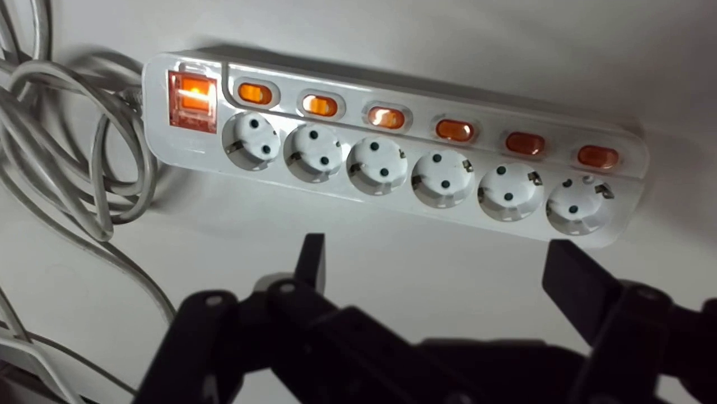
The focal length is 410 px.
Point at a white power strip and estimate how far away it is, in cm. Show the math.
Pixel: (524, 173)
Edges: (144, 100), (641, 194)
Size in the image = √((641 − 144)² + (194 − 100)²) = 506 px
Physical size ≈ 31.6 cm
Distance = focal length × physical size / size in the image = 410 × 31.6 / 506 = 25.6 cm
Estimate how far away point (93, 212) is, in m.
0.343
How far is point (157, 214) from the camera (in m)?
0.350
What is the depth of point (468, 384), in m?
0.073
